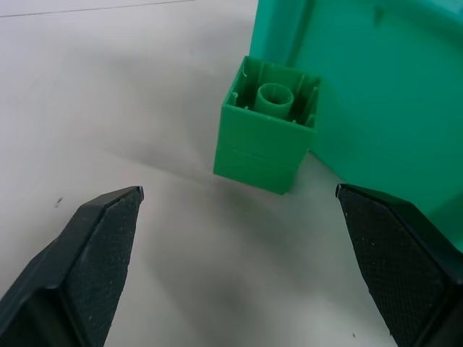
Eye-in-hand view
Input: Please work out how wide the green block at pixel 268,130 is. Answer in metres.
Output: 0.036 metres
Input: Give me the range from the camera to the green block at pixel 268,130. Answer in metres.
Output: 0.110 metres
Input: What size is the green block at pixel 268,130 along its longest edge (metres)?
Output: 0.056 metres
